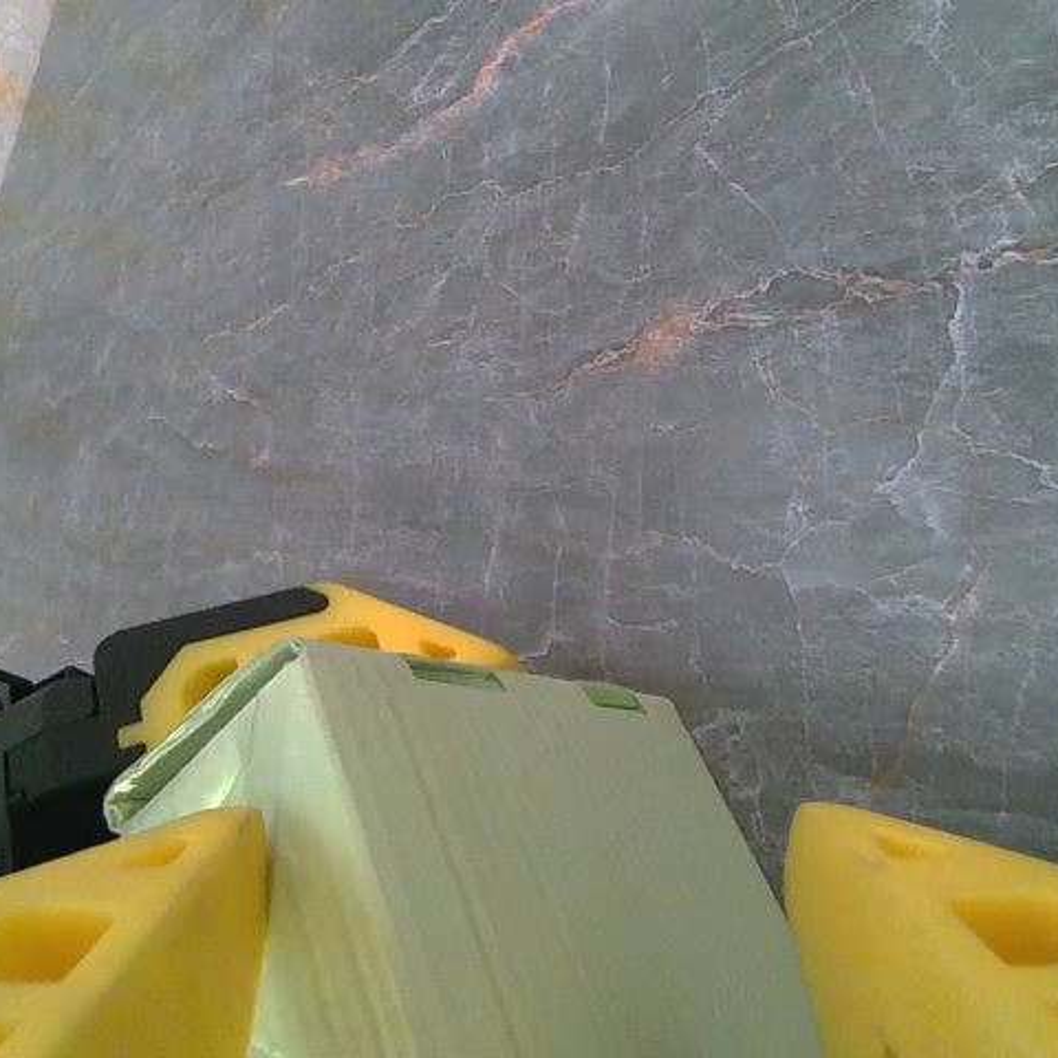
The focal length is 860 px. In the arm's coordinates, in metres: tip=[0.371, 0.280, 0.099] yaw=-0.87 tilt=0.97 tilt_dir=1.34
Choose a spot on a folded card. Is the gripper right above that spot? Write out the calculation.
Folded card: at (519, 880)
Going straight down, the gripper lands at: (530, 845)
Error right in the image ≈ -0.003 m
Error up in the image ≈ -0.004 m
Image right, in the arm's axes = (cos(yaw), sin(yaw)) = (cos(-0.87), sin(-0.87)) = (0.645, -0.764)
Image up, in the arm's axes = (-sin(yaw), cos(yaw)) = (0.764, 0.645)
Move = error right × image right + error up × image up = -0.003 × (0.645, -0.764) + (-0.004) × (0.764, 0.645) = (-0.005, 0.000) m
Target = tip + move = (0.371, 0.280) + (-0.005, 0.000) = (0.366, 0.280) m
Length of the move = √((-0.005)² + 0.000²) = 0.005 m
Lined up (within 0.02 m)? 0.005 < 0.02, so yes
